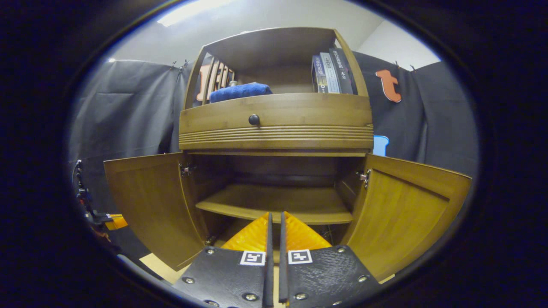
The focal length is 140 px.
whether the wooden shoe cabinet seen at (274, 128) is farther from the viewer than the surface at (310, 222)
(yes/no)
no

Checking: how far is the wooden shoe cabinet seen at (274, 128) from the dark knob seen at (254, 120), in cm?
4.7 centimeters

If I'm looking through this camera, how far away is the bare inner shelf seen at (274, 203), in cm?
47.4 centimeters

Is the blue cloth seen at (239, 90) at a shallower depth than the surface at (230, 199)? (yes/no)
yes

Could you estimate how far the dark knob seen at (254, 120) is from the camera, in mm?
283 millimeters

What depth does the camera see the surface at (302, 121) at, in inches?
10.9 inches

